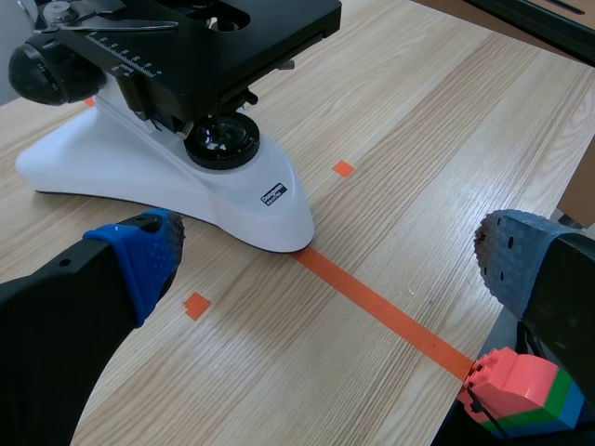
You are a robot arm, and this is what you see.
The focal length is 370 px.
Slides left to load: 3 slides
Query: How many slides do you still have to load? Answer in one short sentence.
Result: I still have 3 slides to load.
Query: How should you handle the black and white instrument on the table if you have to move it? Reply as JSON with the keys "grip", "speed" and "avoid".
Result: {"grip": "firm hold on a solid part of the body", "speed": "slow", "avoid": "pressing on the glass lens or the stage"}
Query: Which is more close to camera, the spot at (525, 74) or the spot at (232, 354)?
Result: spot at (232, 354)
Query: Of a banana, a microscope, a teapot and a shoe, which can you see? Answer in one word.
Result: Microscope
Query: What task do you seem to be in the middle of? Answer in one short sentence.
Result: I seem to be working with a microscope on a table marked with orange tape, though the exact step isn't clear.
